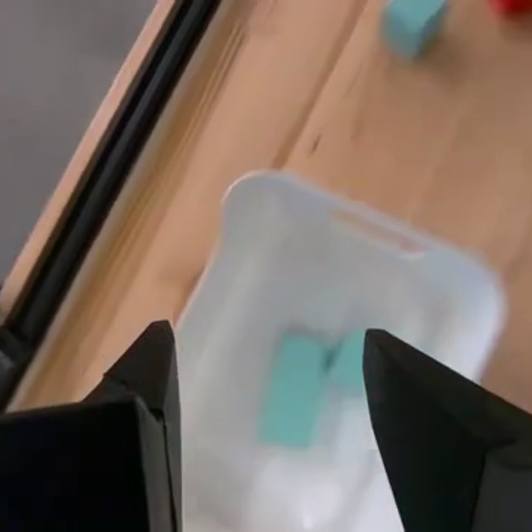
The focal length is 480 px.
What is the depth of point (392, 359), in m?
0.09
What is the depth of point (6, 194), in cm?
134.9
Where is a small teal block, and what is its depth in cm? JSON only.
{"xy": [404, 30], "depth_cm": 29.1}
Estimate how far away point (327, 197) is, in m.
0.30
